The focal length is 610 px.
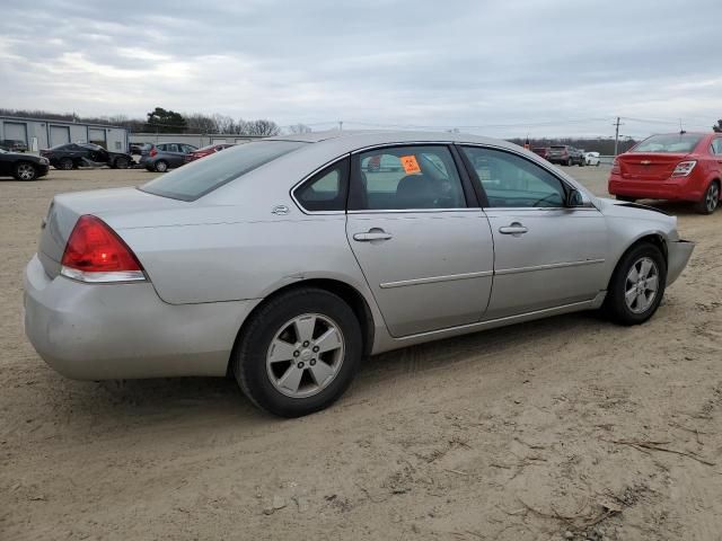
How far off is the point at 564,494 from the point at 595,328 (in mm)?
2395

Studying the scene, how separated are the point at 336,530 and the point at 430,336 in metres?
1.56

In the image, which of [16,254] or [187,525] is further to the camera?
[16,254]

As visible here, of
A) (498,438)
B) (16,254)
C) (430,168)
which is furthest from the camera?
(16,254)

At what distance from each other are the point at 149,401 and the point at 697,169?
402 inches

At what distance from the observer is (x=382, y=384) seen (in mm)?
3740

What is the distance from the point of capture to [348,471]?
2.78m

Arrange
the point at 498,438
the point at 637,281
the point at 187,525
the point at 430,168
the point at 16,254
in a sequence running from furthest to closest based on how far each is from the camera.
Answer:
the point at 16,254, the point at 637,281, the point at 430,168, the point at 498,438, the point at 187,525

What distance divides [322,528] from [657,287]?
11.9 feet

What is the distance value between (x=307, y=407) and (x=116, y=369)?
3.26 feet

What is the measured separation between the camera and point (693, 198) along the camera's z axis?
1061 centimetres

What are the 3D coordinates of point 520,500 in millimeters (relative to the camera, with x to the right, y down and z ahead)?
(676, 977, 2566)

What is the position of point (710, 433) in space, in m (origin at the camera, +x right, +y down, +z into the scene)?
(1.80, 0.84, 3.12)

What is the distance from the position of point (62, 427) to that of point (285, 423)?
1.16 metres

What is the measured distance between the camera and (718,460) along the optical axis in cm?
288

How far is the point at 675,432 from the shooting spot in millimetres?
3129

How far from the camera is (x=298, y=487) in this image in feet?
8.75

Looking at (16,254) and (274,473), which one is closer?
(274,473)

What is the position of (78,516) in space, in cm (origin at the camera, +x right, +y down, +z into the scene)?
(-114, 100, 245)

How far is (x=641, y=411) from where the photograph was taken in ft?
11.0

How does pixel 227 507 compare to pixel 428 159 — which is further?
pixel 428 159

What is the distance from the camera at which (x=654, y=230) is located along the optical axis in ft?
15.5

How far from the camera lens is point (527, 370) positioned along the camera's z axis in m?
3.93
